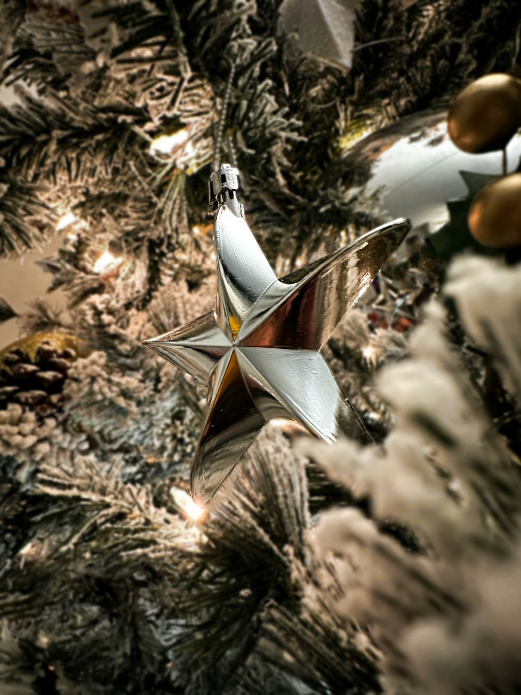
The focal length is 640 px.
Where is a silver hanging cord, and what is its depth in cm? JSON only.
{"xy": [224, 172], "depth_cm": 19.5}
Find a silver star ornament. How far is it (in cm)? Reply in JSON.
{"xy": [269, 340], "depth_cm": 17.2}
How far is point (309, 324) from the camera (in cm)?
17.1
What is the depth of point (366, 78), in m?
0.288
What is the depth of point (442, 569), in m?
0.096
